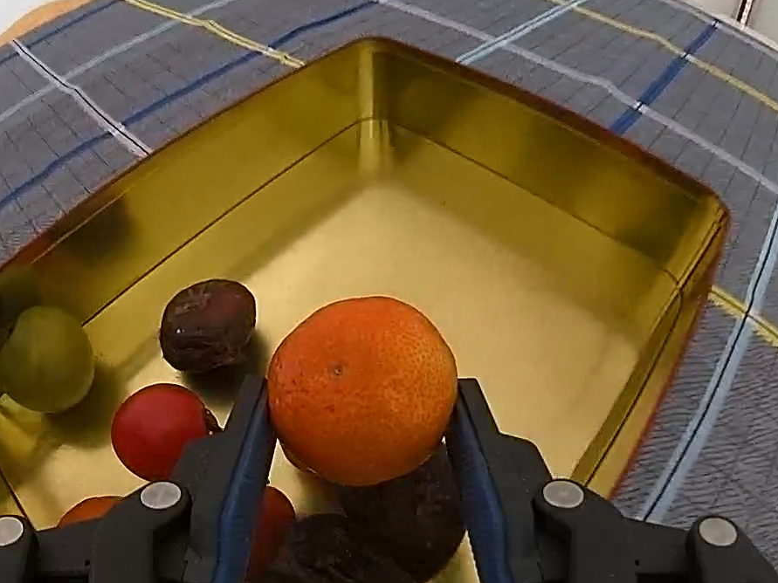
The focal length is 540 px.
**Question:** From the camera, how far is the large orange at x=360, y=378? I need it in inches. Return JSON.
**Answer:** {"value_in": 4}

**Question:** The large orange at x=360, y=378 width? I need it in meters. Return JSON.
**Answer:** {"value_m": 0.04}

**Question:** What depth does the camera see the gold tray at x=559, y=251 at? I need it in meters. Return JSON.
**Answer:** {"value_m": 0.21}

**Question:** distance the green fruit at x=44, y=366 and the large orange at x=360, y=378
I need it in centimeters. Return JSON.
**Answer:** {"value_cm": 11}

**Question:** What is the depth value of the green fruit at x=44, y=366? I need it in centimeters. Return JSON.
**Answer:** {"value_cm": 15}

